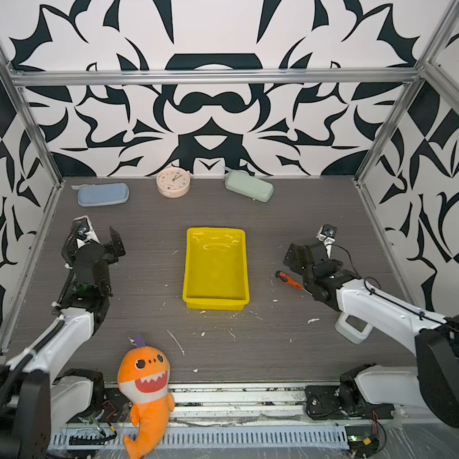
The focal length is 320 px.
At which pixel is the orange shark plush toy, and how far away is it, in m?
(143, 372), 0.715 m
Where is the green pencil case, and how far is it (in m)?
(240, 182), 1.195 m
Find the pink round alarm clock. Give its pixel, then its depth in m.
(173, 183), 1.183 m
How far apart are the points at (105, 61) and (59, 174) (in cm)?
52.0
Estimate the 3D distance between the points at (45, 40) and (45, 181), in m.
0.543
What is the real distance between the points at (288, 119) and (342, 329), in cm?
67.8
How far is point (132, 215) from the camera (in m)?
1.135
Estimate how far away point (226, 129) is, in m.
1.121
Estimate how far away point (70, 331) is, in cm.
55.1
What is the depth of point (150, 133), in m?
1.120
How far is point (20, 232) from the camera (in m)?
1.046
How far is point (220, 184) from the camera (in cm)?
121.7
